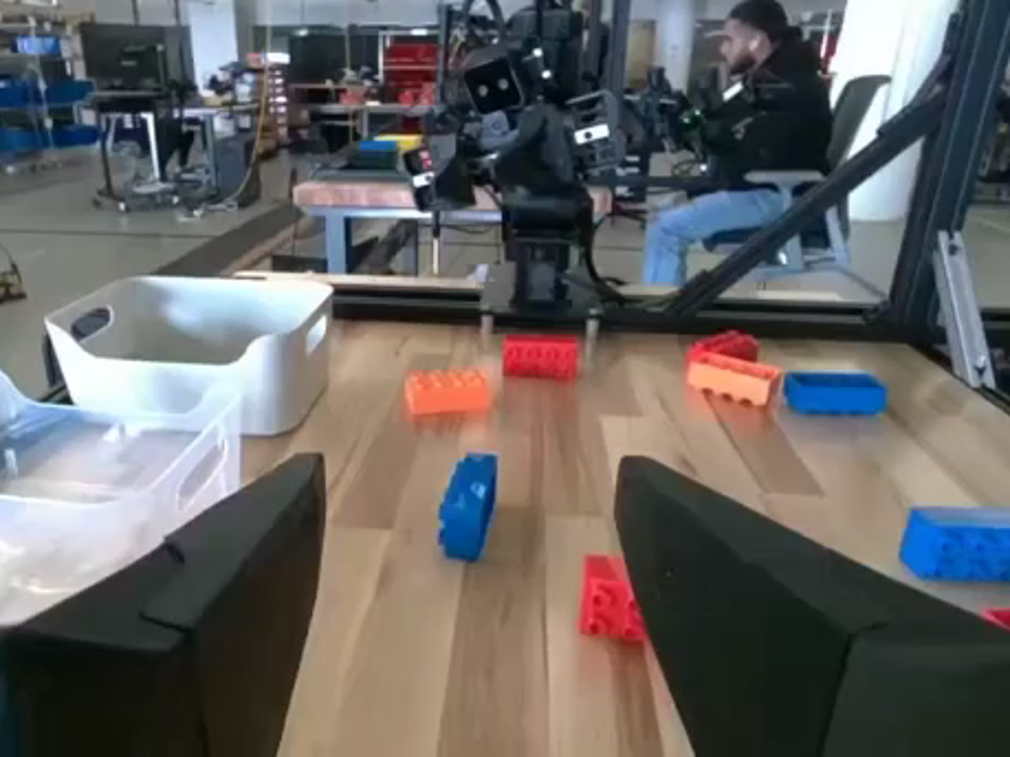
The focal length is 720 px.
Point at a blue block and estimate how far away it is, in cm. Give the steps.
Position in the image: (969, 544)
Edge pixels: (982, 509), (982, 579)
Apparent span = 579 − 509 = 70 px
Actual span ≈ 3.5 cm
Depth = focal length × actual span ÷ apparent span = 720 × 3.5 ÷ 70 = 36.0 cm
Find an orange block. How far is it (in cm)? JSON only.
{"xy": [733, 379], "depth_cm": 56.4}
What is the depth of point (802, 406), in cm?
54.1
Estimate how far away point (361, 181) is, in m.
1.711
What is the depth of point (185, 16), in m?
4.305
